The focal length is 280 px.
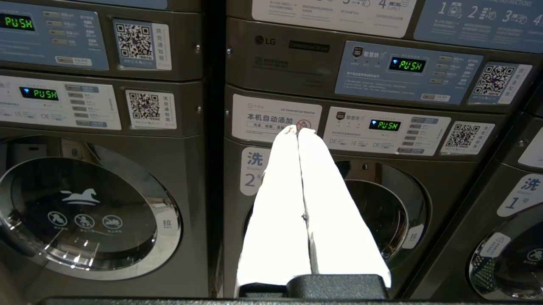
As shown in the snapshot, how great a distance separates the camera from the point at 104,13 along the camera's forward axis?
496 mm

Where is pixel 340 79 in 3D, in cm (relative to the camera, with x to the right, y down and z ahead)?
(13.9, -15.2, 56.1)

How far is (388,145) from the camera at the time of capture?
653 millimetres

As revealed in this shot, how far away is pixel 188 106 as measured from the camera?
24.33 inches

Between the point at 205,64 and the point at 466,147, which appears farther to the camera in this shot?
the point at 466,147

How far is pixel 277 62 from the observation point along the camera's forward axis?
547 mm

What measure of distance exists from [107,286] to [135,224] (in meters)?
0.34

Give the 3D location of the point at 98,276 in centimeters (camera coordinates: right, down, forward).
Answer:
(-58.4, 41.3, 92.3)

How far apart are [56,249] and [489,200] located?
4.250 ft

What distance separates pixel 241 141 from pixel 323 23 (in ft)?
1.00

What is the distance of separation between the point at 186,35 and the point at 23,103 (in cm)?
37.9

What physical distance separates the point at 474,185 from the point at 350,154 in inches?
16.58

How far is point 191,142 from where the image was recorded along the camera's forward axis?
2.205 ft

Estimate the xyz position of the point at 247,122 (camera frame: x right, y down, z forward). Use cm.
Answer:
(-5.5, -7.3, 62.5)

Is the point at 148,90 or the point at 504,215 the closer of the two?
the point at 148,90

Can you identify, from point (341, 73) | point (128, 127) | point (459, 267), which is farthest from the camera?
point (459, 267)

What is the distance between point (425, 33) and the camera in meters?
0.52

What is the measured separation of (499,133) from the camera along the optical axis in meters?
0.71

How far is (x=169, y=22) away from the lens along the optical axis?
20.29 inches

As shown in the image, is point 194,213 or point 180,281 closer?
point 194,213

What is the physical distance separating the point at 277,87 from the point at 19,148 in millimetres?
628

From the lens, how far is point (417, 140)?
64.7 centimetres

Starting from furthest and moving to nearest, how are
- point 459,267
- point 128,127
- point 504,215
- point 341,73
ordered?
point 459,267, point 504,215, point 128,127, point 341,73
